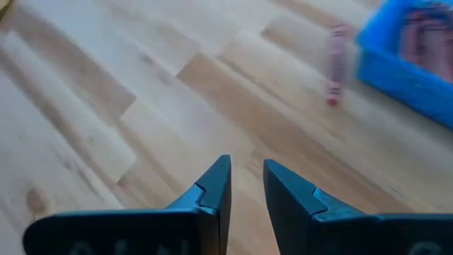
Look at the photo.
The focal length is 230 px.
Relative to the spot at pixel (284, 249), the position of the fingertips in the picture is higher.
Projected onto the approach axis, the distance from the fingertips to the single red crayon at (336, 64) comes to 13.4 cm.
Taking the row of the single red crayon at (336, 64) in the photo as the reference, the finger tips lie below it.
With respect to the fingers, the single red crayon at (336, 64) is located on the right.
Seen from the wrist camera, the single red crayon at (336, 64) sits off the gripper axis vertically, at 3.4 cm up.
